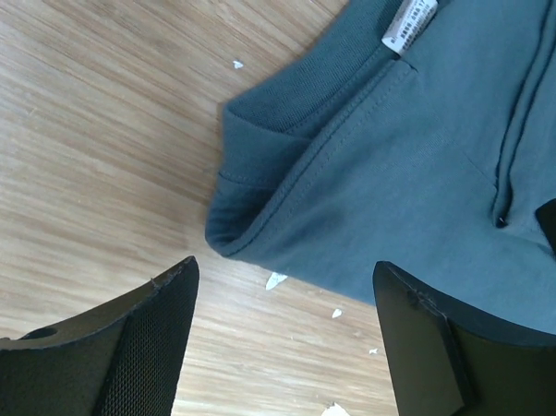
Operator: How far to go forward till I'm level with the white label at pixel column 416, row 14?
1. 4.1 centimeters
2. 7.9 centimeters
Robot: 2.
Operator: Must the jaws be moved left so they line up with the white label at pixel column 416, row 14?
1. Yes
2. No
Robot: 2.
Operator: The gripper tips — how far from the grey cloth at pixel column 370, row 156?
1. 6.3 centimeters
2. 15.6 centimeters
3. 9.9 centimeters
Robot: 1.
